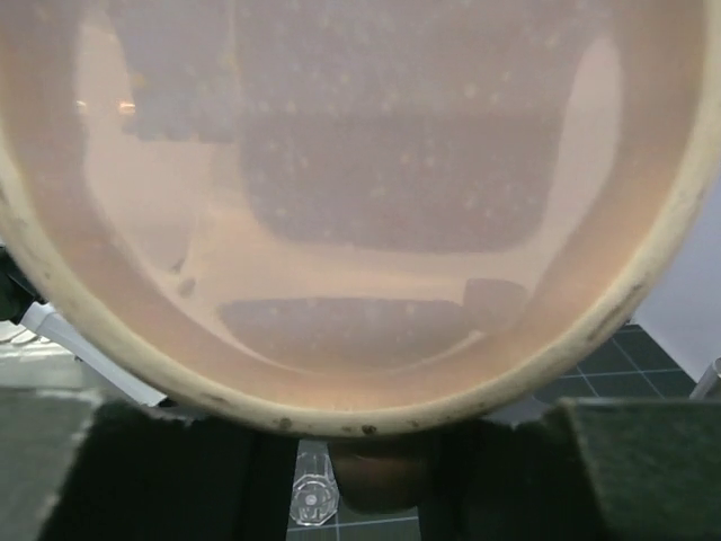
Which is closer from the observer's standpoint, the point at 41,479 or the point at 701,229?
the point at 41,479

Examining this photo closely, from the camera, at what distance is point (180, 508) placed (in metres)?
0.042

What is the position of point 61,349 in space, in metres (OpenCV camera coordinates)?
(-0.514, 0.136, 0.746)

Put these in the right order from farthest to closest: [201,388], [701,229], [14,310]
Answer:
[701,229]
[14,310]
[201,388]

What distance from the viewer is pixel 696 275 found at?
2.443ft

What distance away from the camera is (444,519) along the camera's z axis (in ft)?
0.210

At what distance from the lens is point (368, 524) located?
1.718 feet

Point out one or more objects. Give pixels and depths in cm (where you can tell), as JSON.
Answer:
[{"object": "pinkish-beige mug", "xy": [361, 169]}, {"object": "black gridded bench", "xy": [648, 361], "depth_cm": 78.4}, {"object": "small clear glass", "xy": [312, 496]}]

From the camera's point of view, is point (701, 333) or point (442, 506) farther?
point (701, 333)

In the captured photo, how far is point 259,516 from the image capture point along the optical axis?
0.068 m

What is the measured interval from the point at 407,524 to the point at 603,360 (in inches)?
32.29

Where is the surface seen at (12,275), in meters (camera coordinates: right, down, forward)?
(-0.319, 0.005, 0.399)

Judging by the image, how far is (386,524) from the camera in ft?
1.721

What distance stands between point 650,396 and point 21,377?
101.2 centimetres

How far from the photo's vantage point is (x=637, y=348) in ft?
2.664

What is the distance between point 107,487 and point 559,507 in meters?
0.031

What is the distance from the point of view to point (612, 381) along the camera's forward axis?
2.419 ft
